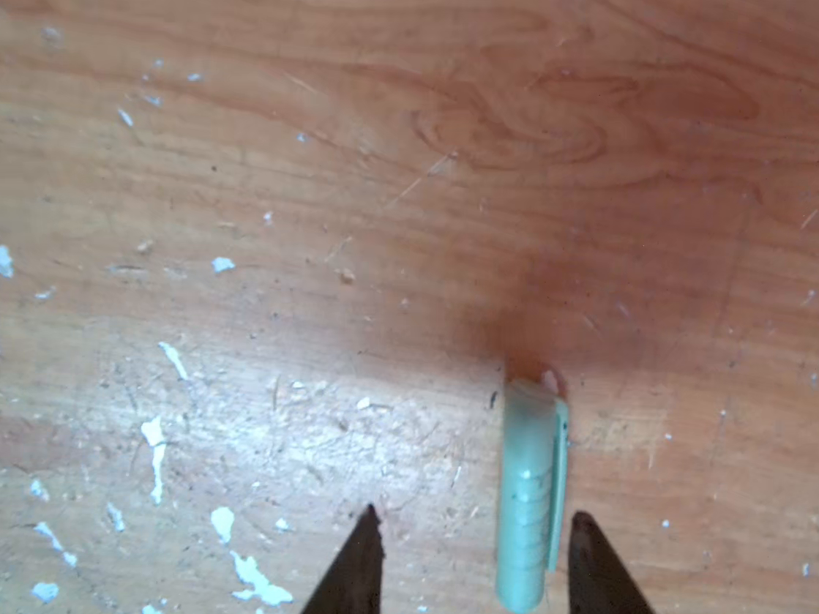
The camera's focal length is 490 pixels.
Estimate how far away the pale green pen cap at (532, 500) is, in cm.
12.2
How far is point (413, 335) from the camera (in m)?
0.125
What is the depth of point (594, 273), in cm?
12.5
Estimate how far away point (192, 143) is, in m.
0.113
